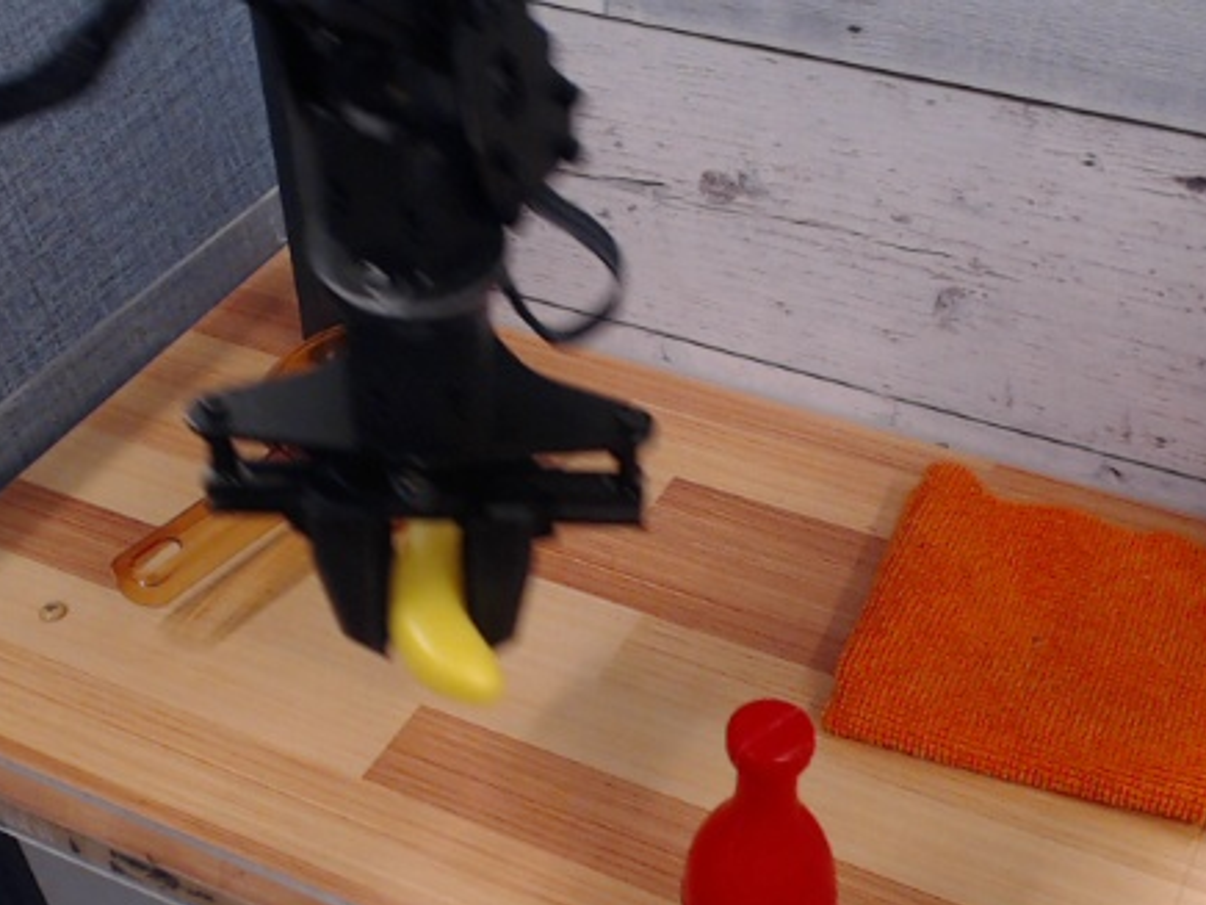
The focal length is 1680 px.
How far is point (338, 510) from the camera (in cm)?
37.9
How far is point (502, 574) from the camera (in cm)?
39.6
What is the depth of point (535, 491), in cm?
38.3
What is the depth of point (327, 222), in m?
0.34
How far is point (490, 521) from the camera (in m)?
0.38
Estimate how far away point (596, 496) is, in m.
0.39
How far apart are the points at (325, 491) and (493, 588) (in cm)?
4.7
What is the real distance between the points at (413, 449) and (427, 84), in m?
0.08
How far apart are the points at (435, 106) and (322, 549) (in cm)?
11.3
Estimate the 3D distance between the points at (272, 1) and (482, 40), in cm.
3.9
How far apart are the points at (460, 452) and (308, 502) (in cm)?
3.7
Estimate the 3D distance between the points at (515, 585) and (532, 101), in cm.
12.0
